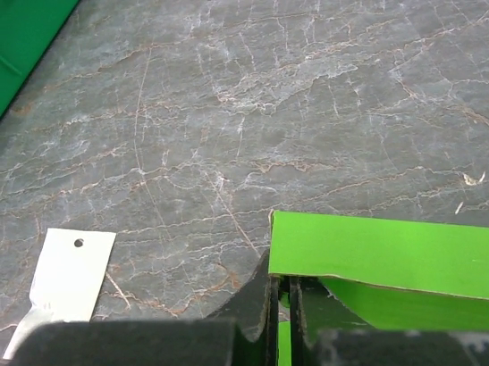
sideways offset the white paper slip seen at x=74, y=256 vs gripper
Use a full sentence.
Laterally, the white paper slip seen at x=74, y=256 lies away from the gripper tips by 0.130 m left.
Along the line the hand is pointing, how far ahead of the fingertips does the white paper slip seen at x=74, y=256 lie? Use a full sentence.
Along the tool axis, the white paper slip seen at x=74, y=256 sits beyond the tool tip by 0.037 m.
